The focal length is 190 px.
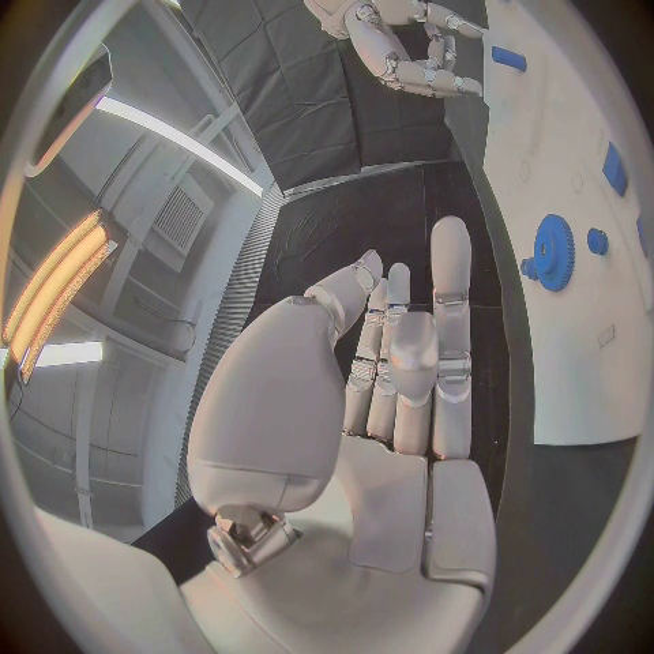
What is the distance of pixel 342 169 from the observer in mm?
1095

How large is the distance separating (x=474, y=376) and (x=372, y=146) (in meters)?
1.152

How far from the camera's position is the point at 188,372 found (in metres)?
1.196

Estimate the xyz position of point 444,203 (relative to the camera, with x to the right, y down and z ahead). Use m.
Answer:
(0.577, -0.505, 0.747)

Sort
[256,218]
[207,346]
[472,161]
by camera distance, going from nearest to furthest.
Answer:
[472,161], [207,346], [256,218]

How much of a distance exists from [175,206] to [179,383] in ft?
4.448

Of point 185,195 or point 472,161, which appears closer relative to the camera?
point 472,161

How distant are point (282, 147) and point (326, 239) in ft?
2.205

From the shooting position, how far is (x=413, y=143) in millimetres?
832

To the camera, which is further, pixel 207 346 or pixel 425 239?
pixel 207 346

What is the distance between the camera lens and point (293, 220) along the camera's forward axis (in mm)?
1211

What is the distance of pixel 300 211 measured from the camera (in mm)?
1213

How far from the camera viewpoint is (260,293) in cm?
108.8

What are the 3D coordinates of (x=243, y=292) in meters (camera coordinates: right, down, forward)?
(-0.602, -0.202, 1.186)

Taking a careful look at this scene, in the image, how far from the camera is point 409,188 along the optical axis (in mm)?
868

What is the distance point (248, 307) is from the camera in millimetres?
1103

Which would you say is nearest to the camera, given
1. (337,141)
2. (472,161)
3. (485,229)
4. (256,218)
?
(472,161)

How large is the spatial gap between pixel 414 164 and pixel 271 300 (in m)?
1.116

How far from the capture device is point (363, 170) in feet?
3.571

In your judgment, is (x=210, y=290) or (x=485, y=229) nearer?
(x=485, y=229)

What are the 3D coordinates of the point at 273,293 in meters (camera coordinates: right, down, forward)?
(-0.333, -0.164, 1.039)

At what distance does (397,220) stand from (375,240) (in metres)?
0.149

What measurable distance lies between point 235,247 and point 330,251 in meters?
1.038
